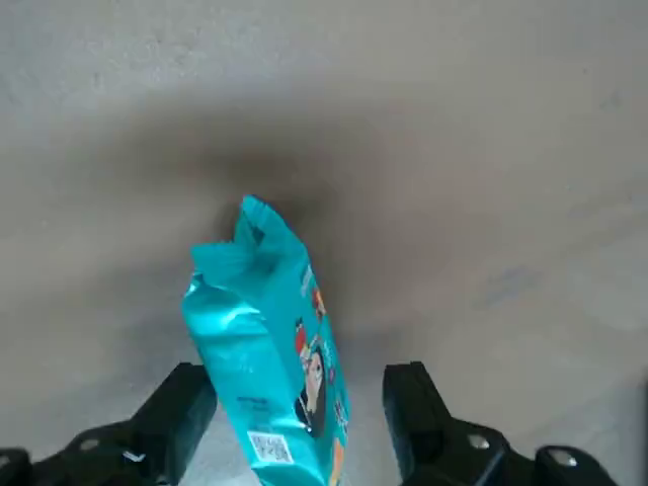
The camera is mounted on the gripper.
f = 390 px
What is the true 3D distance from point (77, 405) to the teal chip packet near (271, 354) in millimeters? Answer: 104
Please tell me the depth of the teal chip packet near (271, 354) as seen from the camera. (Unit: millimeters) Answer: 124
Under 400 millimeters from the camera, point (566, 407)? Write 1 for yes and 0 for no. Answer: 1
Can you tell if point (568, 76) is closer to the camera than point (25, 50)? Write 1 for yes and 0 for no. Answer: 0
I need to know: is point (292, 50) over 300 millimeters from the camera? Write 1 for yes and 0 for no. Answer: 0
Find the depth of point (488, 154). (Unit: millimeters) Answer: 175
